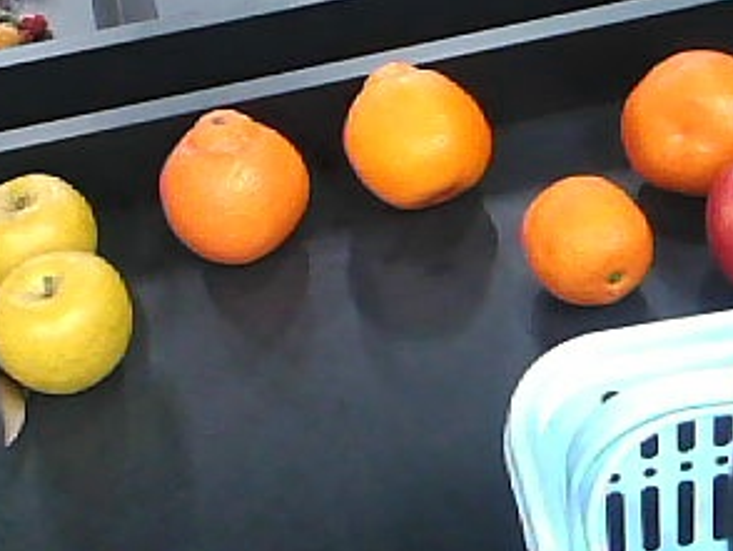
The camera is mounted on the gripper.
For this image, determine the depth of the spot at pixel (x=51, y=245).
Depth: 75.3 centimeters.
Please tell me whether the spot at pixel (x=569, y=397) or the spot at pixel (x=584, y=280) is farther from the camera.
The spot at pixel (x=584, y=280) is further away.
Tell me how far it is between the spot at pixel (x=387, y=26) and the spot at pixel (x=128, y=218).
Just about 24.0 centimeters.
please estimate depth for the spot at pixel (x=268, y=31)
Looks like 89.7 centimeters.
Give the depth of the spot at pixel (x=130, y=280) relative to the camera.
About 80.0 centimeters.
